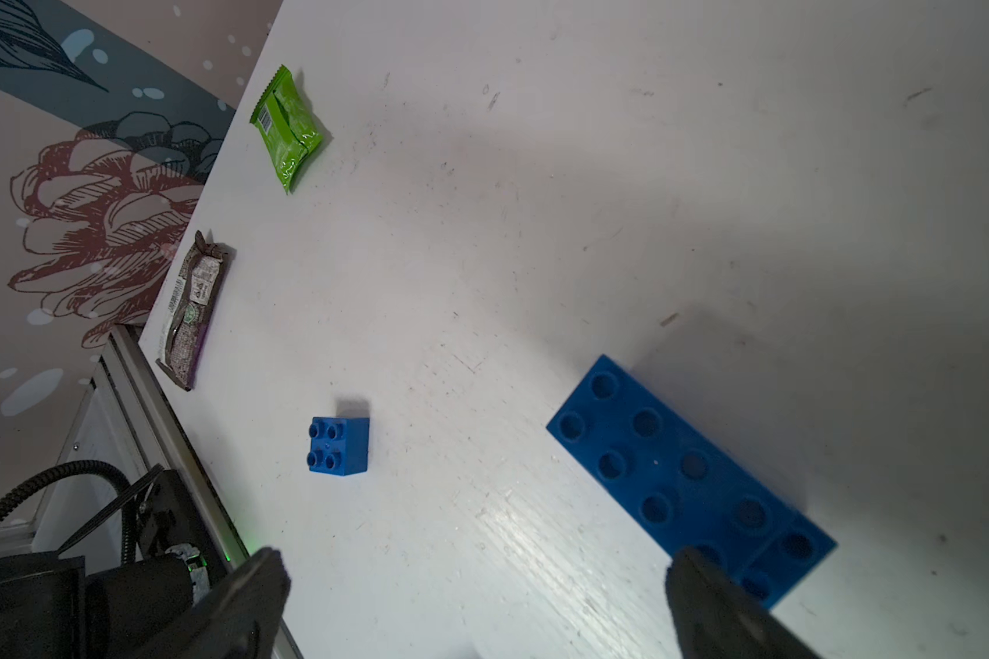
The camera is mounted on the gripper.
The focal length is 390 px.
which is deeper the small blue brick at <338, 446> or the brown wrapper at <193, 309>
brown wrapper
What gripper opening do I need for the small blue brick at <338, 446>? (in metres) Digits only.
0.036
